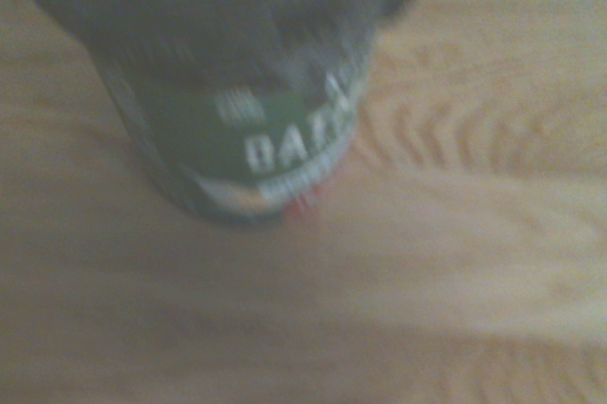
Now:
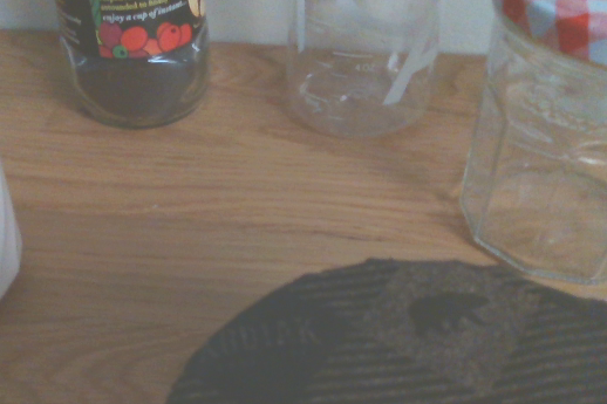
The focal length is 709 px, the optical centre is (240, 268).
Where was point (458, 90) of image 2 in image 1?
out of view
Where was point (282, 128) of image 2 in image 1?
out of view
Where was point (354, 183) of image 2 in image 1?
out of view
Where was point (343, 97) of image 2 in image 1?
out of view
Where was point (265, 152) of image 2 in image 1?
out of view
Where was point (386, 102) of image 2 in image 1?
out of view
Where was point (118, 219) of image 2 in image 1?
out of view
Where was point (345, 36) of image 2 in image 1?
out of view
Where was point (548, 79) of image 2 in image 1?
out of view
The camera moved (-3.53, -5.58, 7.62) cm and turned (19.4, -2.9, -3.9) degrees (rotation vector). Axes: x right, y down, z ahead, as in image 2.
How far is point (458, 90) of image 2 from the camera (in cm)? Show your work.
Same point in image 1: out of view, so can't triangulate
Depth ~ 32.0 cm
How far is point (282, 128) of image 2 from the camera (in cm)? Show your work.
Same point in image 1: out of view, so can't triangulate
Depth ~ 30.6 cm
